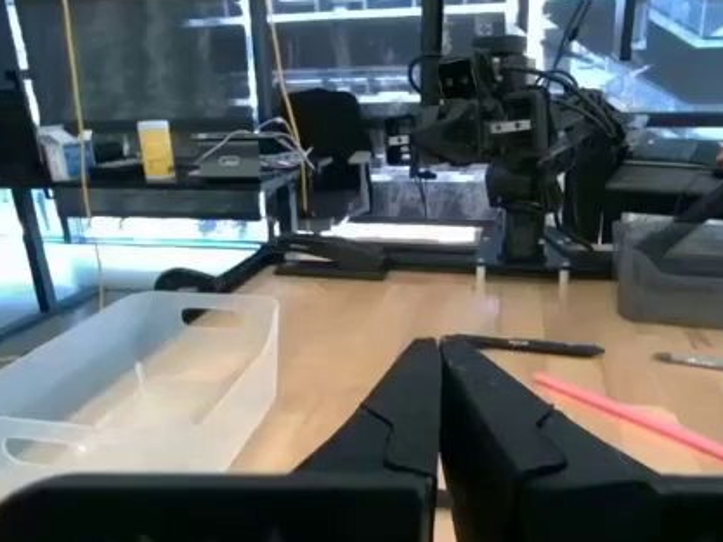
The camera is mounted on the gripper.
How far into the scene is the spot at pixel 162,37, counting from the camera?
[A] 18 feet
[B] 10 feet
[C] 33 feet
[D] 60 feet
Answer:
[B] 10 feet
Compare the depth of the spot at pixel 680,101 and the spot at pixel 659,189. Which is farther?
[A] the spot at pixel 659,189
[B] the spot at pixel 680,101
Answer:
[B] the spot at pixel 680,101
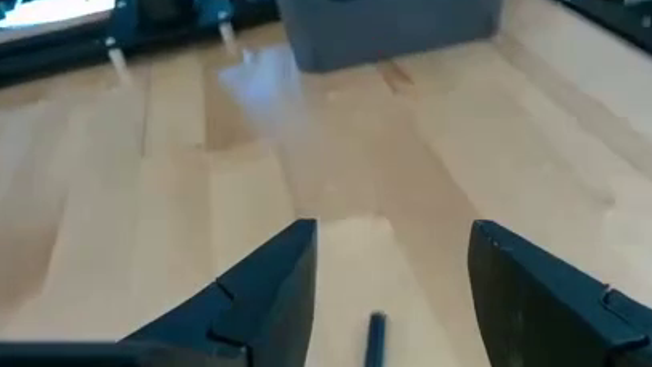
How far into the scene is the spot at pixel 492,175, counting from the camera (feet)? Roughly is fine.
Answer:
1 foot
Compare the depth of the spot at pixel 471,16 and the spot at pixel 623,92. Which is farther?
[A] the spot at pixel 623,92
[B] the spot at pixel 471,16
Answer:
[B] the spot at pixel 471,16
